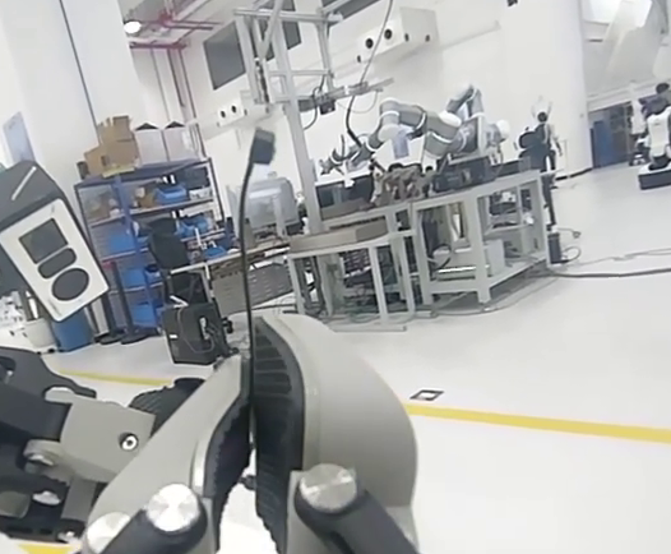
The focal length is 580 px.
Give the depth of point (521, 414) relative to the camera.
Approximately 238.7 cm.
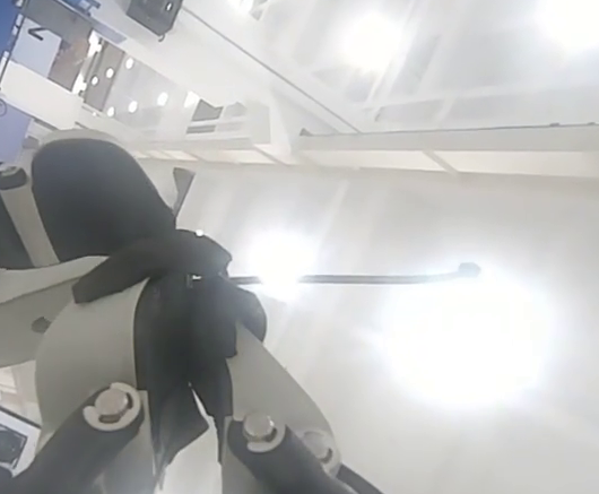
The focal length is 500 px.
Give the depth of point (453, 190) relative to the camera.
Approximately 726.0 cm.
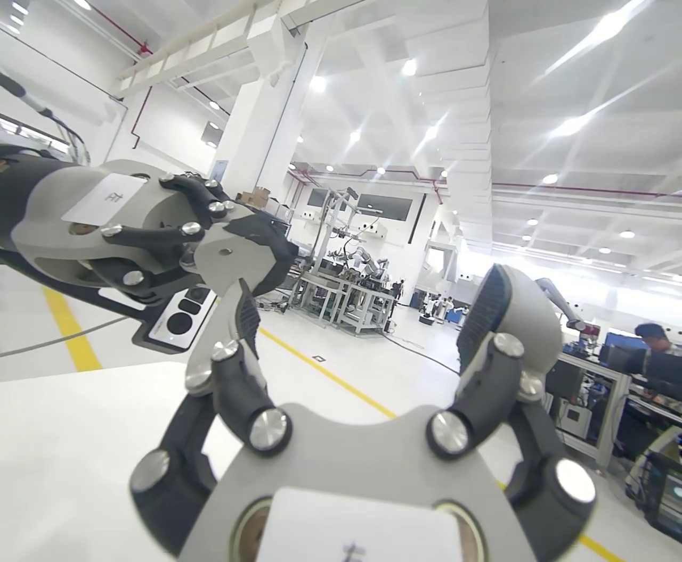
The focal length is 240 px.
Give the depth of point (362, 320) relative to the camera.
Approximately 402.2 cm.
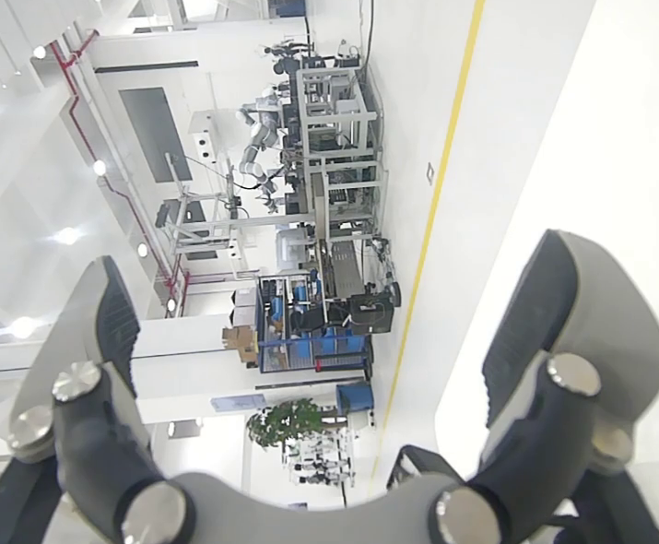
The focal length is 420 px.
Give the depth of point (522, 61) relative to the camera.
Approximately 164.1 cm.
